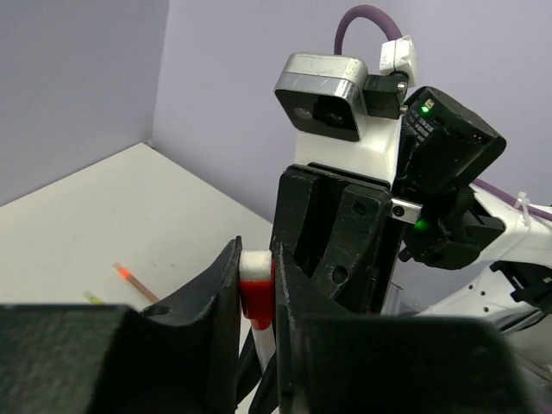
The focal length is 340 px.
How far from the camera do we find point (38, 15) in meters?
0.525

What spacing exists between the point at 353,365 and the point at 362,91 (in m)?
0.148

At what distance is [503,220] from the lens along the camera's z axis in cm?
30.3

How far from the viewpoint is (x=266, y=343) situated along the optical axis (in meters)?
0.148

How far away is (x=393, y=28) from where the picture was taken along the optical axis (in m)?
0.176

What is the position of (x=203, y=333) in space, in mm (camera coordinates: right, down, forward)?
(-13, 22, 59)

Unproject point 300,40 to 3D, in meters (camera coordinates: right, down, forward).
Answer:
(0.052, -0.338, 0.673)

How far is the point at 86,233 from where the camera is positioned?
66.6 centimetres

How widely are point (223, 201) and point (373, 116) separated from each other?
2.375 ft

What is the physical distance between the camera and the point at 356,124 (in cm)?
16.6

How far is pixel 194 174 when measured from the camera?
0.964 m

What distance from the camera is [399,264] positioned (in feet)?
2.716

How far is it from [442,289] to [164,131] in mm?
831

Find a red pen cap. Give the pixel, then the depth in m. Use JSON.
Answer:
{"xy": [257, 297], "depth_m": 0.121}

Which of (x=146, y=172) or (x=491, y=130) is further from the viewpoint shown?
(x=146, y=172)

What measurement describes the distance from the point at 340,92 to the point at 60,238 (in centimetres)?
66.4

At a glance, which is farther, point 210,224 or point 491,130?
point 210,224

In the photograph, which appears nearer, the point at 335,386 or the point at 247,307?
the point at 335,386
